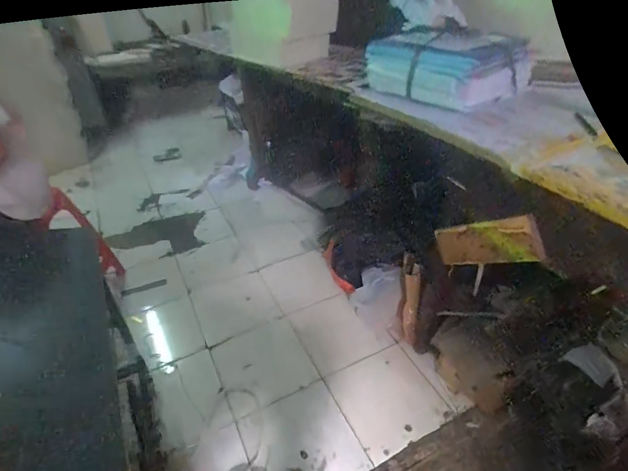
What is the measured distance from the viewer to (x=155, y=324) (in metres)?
1.543

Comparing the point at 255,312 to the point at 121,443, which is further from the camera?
the point at 255,312

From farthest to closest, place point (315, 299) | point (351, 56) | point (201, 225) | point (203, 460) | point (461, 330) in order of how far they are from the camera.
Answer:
point (201, 225) → point (315, 299) → point (351, 56) → point (461, 330) → point (203, 460)

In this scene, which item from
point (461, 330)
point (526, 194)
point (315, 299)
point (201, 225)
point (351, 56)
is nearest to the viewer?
point (526, 194)

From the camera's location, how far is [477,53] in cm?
77.0

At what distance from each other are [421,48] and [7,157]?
113.7cm

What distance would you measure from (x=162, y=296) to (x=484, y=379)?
1223mm

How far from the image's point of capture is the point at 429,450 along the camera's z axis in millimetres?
1045

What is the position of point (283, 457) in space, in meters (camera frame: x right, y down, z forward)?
(-0.083, 0.612, 1.041)

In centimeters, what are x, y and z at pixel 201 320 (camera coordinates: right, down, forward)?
(-45.6, 34.5, 153.2)

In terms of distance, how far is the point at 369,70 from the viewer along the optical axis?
3.123ft

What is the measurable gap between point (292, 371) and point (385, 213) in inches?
23.83

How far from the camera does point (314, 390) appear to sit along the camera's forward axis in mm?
1218

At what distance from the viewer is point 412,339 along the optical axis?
125.5 cm

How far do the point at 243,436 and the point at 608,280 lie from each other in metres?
1.059

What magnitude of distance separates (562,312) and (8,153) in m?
1.569

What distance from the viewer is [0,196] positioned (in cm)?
112.8

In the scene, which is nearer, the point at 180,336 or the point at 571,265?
the point at 571,265

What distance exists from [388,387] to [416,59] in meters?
0.953

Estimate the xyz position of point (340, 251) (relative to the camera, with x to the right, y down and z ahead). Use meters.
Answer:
(0.098, 0.059, 1.382)

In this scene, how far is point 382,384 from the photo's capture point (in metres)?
1.222

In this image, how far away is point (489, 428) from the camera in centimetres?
105.5

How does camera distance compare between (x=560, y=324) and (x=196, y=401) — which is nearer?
(x=560, y=324)
